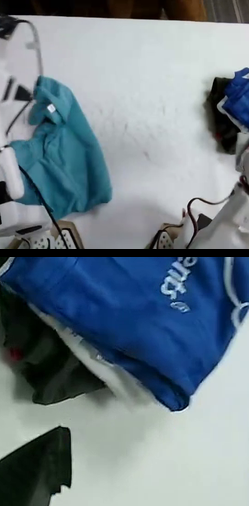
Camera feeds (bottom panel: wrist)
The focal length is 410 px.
- Is it the case that pixel (111, 409) is closer to the camera than the blue shirt at (136, 282)? Reply YES or NO.
- NO
- How much distance separates the camera from pixel (242, 450)?
- about 371 mm
- Compute the depth of the dark shirt at (21, 338) in camera coordinates.
- about 297 mm
- camera to pixel (100, 436) distance pls
- about 331 mm
- Between pixel (149, 497) and pixel (131, 310), what's closest to the camera?
- pixel (131, 310)
- Depth of pixel (52, 398) from the viewer?
- about 293 mm
